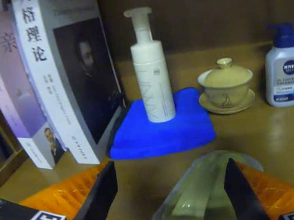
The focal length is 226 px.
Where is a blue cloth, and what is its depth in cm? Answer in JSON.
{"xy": [162, 134], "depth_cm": 27.2}
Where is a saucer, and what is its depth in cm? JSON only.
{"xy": [232, 110], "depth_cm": 31.4}
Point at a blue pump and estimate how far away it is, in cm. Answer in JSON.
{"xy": [286, 68], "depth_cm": 28.9}
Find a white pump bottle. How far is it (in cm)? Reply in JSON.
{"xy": [151, 68], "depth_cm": 28.8}
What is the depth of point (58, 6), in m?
0.221
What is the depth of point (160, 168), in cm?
24.1
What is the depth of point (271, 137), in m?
0.258
